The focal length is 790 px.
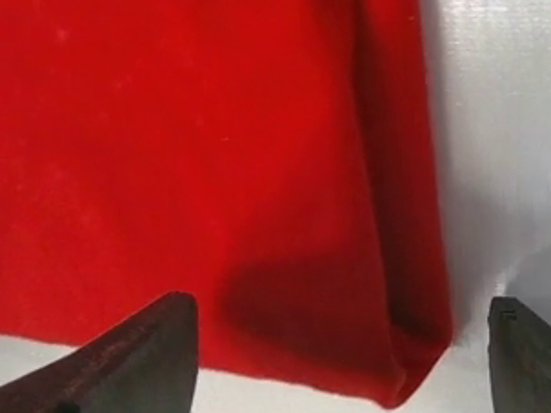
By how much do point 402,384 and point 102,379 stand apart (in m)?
0.075

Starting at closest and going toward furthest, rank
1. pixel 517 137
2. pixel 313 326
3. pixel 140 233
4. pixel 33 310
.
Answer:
pixel 517 137
pixel 313 326
pixel 140 233
pixel 33 310

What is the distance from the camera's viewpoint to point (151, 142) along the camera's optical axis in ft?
0.576

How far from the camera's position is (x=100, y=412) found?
0.097 m

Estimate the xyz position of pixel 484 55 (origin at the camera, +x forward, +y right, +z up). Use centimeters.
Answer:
(13.1, 3.6, 2.6)

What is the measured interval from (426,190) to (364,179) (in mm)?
12

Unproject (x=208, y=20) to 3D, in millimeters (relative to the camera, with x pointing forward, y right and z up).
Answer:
(153, -12, 35)

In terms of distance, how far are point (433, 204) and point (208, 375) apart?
92 millimetres

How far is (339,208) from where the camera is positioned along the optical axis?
0.151 metres

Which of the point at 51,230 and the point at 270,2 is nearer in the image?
the point at 270,2

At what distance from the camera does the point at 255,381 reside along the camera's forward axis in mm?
199

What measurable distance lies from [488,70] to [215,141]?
59 millimetres

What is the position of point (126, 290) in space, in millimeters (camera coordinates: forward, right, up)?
(197, -35, -20)

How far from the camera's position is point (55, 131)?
0.190 m

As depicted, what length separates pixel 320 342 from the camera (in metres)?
0.166

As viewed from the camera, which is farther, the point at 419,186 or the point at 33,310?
the point at 33,310

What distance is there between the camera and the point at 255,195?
0.536 feet

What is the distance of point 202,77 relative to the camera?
0.160 meters

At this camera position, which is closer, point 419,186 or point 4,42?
point 419,186

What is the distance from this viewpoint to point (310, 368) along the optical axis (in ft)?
0.560

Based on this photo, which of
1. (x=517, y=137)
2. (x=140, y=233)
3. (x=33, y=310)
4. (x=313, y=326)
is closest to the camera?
(x=517, y=137)

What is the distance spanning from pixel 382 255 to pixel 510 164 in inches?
1.24

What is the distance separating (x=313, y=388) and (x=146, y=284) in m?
0.048
